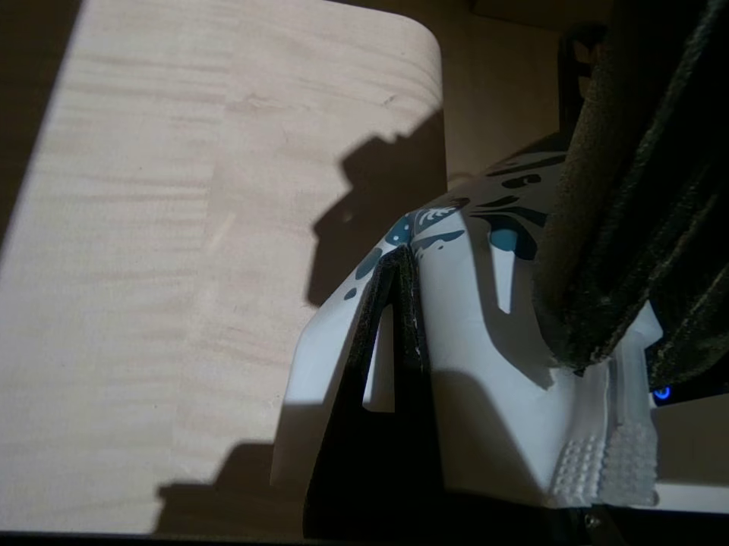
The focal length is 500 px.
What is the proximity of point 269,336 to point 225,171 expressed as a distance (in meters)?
0.087

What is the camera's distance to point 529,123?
51.62 inches

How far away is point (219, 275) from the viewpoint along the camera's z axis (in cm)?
22.8

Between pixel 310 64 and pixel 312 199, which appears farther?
pixel 310 64

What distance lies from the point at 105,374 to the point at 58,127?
12.5 centimetres

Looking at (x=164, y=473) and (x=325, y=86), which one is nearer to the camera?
(x=164, y=473)

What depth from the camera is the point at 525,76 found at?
1379 mm

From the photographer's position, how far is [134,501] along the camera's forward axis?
0.188 meters

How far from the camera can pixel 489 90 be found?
1322mm

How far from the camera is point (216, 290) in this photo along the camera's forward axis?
0.740 ft

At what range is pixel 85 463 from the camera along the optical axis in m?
0.190

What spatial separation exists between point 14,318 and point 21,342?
11 mm

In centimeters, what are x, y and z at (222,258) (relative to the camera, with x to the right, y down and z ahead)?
(-6.6, -0.7, 23.2)

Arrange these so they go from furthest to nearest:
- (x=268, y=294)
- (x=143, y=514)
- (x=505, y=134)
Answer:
(x=505, y=134), (x=268, y=294), (x=143, y=514)

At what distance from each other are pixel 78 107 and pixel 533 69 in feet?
4.570

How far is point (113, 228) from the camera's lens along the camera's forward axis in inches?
8.91

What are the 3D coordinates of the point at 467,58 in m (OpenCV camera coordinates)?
(0.280, -0.585, 1.342)

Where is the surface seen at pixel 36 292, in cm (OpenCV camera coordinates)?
(-13.9, 0.8, 20.9)

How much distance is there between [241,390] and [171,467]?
1.56 inches

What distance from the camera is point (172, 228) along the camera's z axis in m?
0.232

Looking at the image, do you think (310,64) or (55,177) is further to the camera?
(310,64)

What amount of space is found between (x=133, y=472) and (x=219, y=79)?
19.8cm

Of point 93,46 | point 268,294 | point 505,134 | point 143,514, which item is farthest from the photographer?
point 505,134
